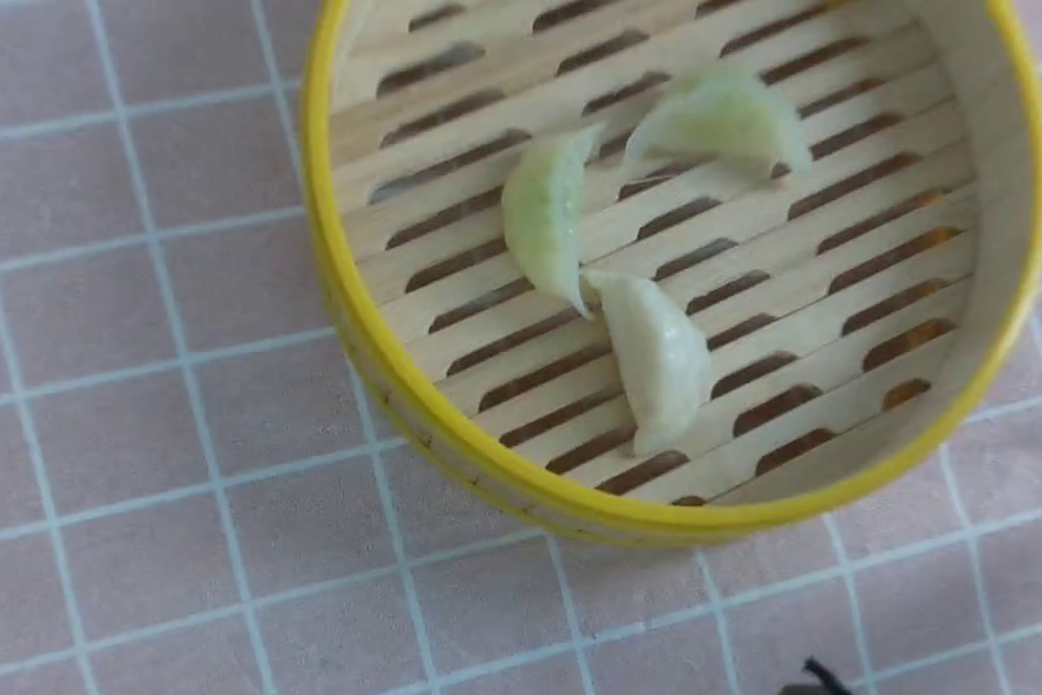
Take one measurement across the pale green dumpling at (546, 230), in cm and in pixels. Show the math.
Real size ≈ 4.5 cm
Edges: (543, 291), (553, 138)
Apparent size = √((553 − 543)² + (291 − 138)²) = 153 px
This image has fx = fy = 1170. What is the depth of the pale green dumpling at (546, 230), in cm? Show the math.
Depth = focal length × real size ÷ apparent size = 1170 × 4.5 ÷ 153 = 34.4 cm
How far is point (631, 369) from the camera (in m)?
0.349
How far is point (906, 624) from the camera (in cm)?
40.8
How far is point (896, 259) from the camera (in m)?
0.374
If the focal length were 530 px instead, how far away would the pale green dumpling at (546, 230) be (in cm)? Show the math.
Depth = focal length × real size ÷ apparent size = 530 × 4.5 ÷ 153 = 15.6 cm
